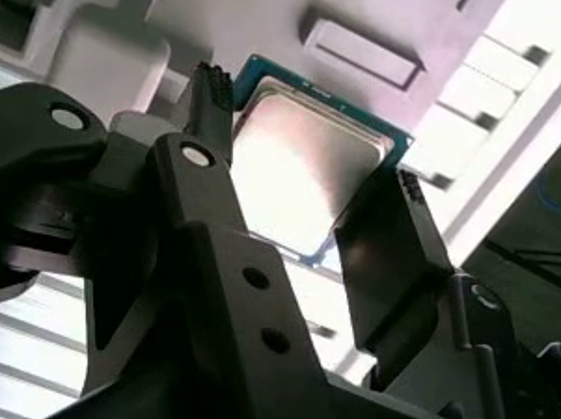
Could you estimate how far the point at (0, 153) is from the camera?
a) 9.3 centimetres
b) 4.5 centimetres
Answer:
a)
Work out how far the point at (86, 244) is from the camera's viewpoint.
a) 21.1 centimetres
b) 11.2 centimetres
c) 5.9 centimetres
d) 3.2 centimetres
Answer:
b)
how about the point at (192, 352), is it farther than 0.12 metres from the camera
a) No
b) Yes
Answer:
a)
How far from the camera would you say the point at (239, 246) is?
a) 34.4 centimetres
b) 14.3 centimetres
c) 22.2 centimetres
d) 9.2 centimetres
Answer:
d)
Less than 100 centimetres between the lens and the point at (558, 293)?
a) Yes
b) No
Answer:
b)
